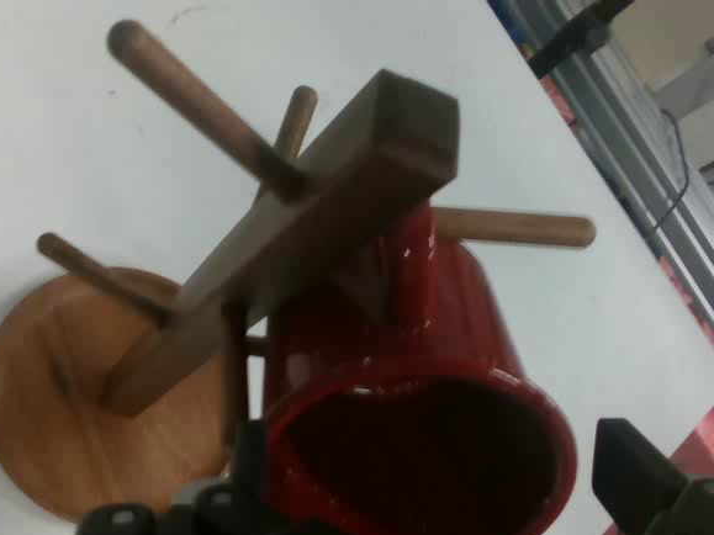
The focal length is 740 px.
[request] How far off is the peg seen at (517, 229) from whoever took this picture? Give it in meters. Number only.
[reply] 0.208
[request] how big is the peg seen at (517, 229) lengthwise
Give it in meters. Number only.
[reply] 0.043
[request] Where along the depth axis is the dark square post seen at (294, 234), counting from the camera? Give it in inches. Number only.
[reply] 8.2
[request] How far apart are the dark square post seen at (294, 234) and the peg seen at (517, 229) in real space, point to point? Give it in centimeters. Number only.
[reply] 6.2
